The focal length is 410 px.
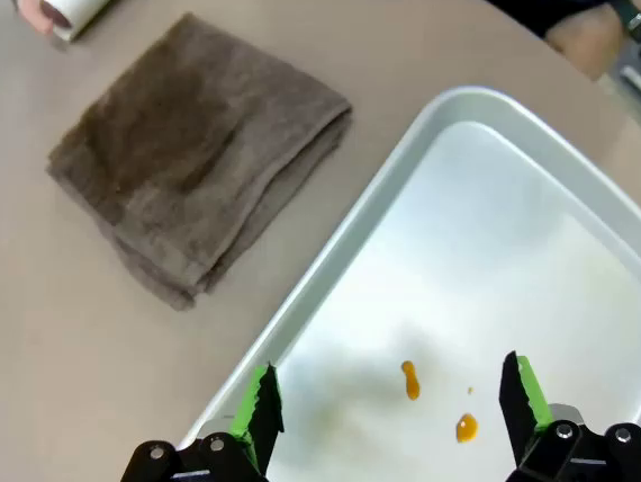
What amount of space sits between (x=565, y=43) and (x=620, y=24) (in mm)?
74

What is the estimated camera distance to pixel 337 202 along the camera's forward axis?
0.257 meters

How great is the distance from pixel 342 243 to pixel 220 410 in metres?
0.117

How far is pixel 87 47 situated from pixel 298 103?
7.91 inches

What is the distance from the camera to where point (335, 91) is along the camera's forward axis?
25.5 cm

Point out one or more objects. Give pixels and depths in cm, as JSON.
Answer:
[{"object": "silver tray", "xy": [584, 194], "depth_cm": 25.5}, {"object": "brown cloth", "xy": [196, 154], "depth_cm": 25.1}]

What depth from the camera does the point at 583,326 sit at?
24.2 centimetres

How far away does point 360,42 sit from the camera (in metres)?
0.281

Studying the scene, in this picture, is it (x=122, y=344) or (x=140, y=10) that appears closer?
(x=122, y=344)

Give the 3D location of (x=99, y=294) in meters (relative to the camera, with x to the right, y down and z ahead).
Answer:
(-0.147, 0.035, 0.245)

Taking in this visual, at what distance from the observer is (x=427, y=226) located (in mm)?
254

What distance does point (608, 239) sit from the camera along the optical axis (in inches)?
9.97

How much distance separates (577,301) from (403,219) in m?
0.138

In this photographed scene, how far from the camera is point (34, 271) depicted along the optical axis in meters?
0.247

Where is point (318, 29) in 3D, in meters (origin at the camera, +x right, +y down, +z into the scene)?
(0.000, -0.160, 0.284)

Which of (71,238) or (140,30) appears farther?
(140,30)

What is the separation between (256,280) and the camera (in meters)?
0.247
